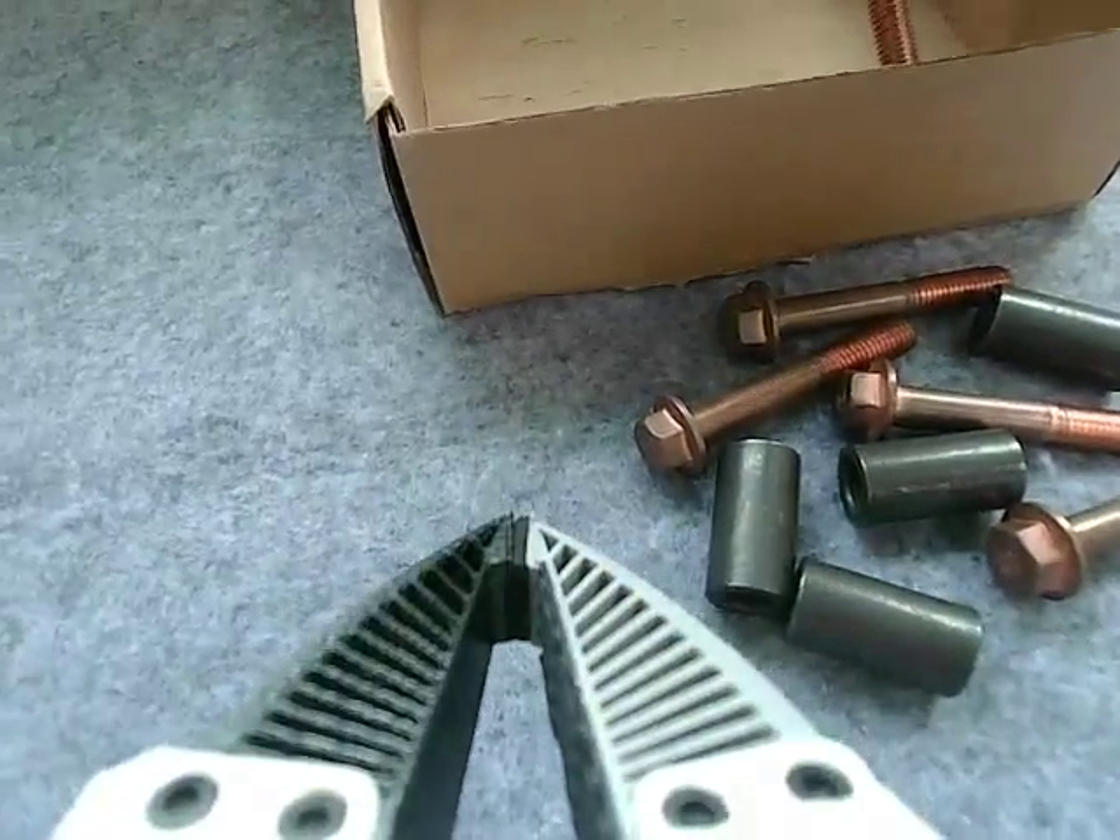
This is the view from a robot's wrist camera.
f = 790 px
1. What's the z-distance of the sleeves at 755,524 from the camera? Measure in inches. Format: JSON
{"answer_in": 6}
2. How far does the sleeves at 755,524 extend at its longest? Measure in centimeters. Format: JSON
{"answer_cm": 3}
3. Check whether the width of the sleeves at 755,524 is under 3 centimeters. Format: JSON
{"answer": true}
